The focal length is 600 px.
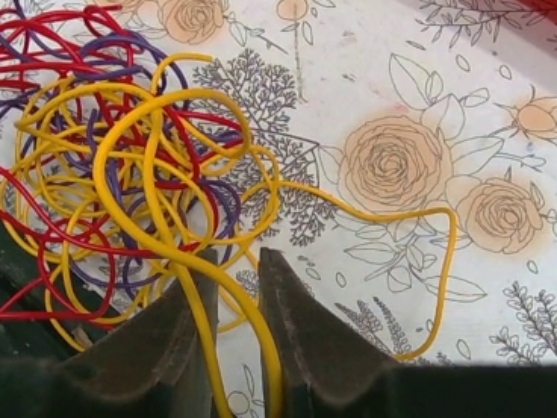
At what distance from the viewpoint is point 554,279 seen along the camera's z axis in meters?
0.208

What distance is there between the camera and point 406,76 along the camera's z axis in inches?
9.02

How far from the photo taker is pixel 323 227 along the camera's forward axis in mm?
224

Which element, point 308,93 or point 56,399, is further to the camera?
point 308,93

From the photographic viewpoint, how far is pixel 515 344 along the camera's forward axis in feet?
0.676

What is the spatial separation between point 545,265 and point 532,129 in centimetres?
4.9

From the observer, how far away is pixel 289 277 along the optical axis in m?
0.122

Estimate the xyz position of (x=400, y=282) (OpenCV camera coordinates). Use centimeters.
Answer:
(4.3, 2.6, 21.6)

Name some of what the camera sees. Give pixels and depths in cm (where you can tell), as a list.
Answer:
- floral cloth (409, 153): 22.3 cm
- cables (108, 184)

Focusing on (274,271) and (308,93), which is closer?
(274,271)

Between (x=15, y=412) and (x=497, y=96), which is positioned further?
(x=497, y=96)

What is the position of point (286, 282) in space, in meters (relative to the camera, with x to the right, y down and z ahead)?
(0.002, 0.014, 0.118)

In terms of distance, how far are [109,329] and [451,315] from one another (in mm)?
128

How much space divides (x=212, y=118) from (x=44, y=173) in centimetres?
7.3

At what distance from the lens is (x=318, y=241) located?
0.732ft

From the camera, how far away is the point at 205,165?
229 mm

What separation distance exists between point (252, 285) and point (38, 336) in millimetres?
93

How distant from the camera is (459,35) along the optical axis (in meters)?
0.229
